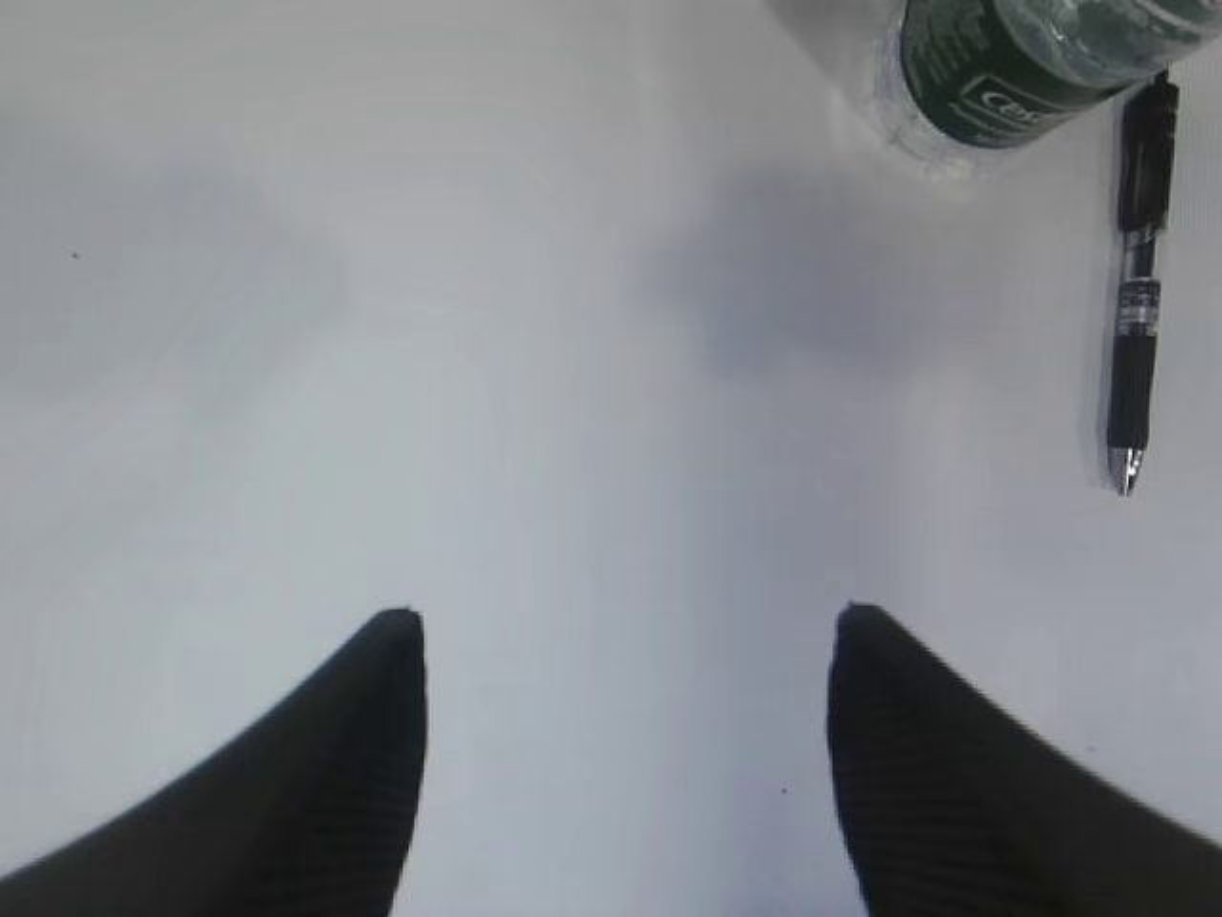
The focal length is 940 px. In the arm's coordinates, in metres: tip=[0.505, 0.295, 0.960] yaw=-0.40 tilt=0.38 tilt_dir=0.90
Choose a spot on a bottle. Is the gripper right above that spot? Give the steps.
Bottle: at (1012, 79)
Spot straight below the gripper: (557, 525)
Error right in the image ~ 0.116 m
Error up in the image ~ 0.125 m
Image right, in the arm's axes = (cos(yaw), sin(yaw)) = (cos(-0.40), sin(-0.40)) = (0.921, -0.389)
Image up, in the arm's axes = (-sin(yaw), cos(yaw)) = (0.389, 0.921)
Move = error right * image right + error up * image up = 0.116 * (0.921, -0.389) + 0.125 * (0.389, 0.921) = (0.155, 0.070) m
Goal = tip + move = (0.505, 0.295) + (0.155, 0.070) = (0.660, 0.365) m
Length of the move = sqrt(0.155**2 + 0.070**2) = 0.170 m
Lined up (within 0.02 m)? 0.170 >= 0.02, so no
